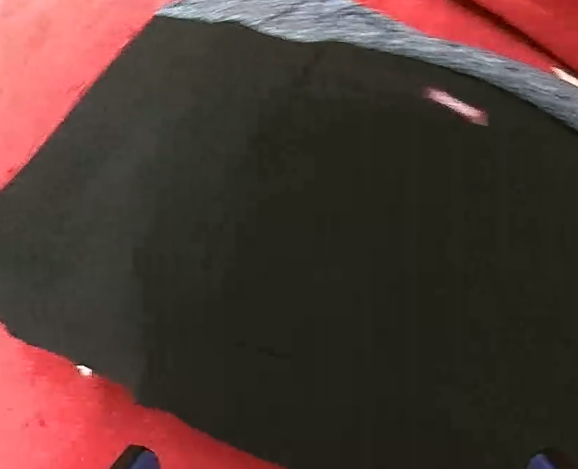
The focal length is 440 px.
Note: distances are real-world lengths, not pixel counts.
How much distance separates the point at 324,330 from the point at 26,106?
20.5cm

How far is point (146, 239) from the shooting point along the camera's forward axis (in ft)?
0.452

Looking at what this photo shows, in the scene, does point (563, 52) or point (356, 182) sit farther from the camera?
point (563, 52)

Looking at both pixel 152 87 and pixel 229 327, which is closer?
pixel 229 327

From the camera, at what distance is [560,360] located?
5.07 inches

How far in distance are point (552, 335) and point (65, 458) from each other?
18.3 centimetres

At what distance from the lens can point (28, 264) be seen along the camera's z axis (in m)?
0.134

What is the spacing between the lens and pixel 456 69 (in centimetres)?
15.5

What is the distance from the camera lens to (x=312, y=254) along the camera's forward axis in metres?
0.137

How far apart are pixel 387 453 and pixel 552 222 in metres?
0.102

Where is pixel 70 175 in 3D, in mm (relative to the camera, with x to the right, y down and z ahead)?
(-82, -25, 151)

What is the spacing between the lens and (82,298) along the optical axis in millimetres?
131

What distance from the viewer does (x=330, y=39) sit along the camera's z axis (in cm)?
16.5

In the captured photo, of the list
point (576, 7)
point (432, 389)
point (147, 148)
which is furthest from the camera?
point (576, 7)

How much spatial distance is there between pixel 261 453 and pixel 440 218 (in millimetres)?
95

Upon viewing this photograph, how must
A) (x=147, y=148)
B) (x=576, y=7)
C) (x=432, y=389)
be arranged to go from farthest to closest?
(x=576, y=7), (x=147, y=148), (x=432, y=389)

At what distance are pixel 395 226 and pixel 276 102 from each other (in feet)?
0.201

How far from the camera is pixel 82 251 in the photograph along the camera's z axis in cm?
13.7

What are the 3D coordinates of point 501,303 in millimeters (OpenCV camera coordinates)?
(71, 21, 133)

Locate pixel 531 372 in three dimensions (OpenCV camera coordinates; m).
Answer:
(0.082, 0.044, 0.127)

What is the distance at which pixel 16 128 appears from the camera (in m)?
0.203

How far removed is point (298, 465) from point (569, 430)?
0.322ft
